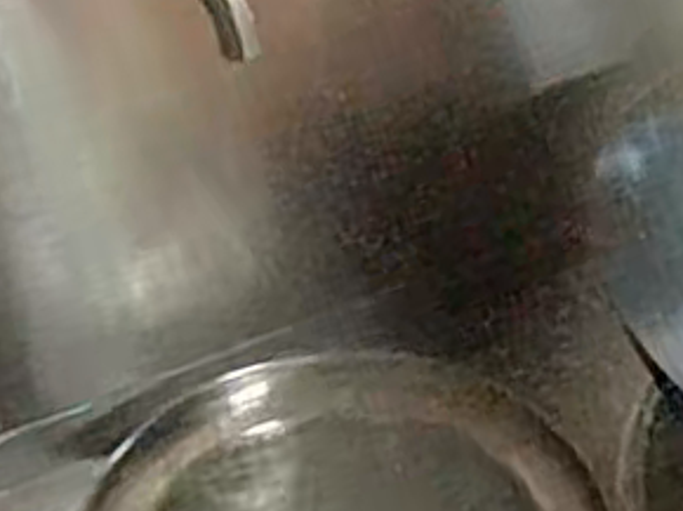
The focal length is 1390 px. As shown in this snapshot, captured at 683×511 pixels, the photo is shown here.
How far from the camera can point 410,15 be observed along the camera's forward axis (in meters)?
2.11

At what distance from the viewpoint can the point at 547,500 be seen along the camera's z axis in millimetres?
809

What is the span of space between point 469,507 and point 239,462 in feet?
0.49

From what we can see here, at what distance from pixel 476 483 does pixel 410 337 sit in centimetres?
14.3

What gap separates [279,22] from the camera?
2.08 m

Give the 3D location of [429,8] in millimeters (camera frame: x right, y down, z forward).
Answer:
(134, -375, 2105)

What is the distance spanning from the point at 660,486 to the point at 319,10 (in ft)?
4.55

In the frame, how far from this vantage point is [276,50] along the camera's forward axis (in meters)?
2.09

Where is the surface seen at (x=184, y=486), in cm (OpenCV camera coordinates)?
(-9.6, 14.1, 84.4)

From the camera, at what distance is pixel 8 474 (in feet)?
3.33

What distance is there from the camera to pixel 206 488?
843 mm

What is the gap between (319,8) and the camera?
2.08 meters

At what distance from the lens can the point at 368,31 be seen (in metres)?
2.11

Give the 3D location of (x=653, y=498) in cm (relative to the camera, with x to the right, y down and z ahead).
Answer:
(18.3, 14.2, 81.9)

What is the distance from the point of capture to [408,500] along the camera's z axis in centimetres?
81.5

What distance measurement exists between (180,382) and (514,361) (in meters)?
0.22
